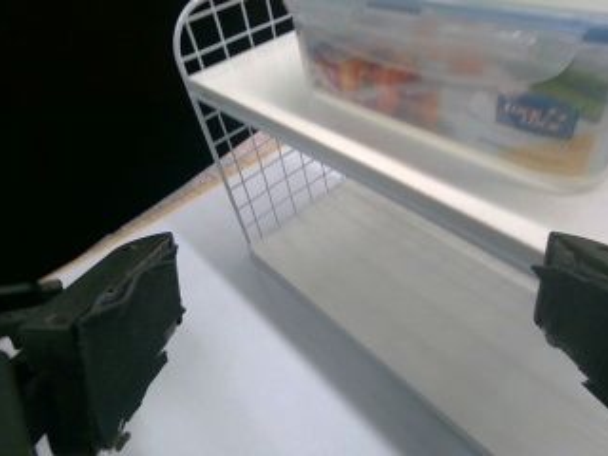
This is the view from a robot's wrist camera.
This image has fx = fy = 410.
**Is the spot at pixel (x=225, y=436) less than 500 mm from the camera?**
yes

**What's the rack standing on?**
It's standing on a flat white surface, like a tabletop.

**Give me the range from the camera to the box @ (x=491, y=76). (Unit: mm) A rough figure will do.**
156

**Quick one: depth of the spot at pixel (x=234, y=189)? (Unit: mm) A rough figure will do.**
554

**What is the distance between the box @ (x=491, y=76) and the spot at pixel (x=234, y=189), measured point to point? (Unit: mm) A rough figure will do.**
431

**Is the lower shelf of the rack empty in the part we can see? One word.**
Yes

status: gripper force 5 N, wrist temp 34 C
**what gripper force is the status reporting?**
The reported gripper force is 5 N.

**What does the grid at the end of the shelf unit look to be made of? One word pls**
Metal

